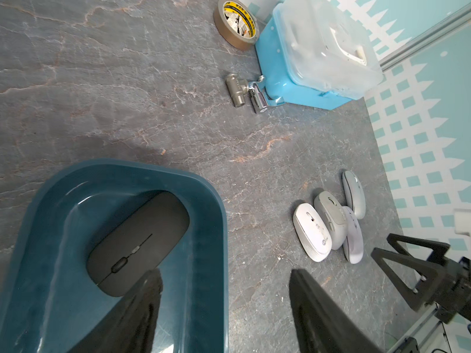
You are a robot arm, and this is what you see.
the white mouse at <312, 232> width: 5.4 cm.
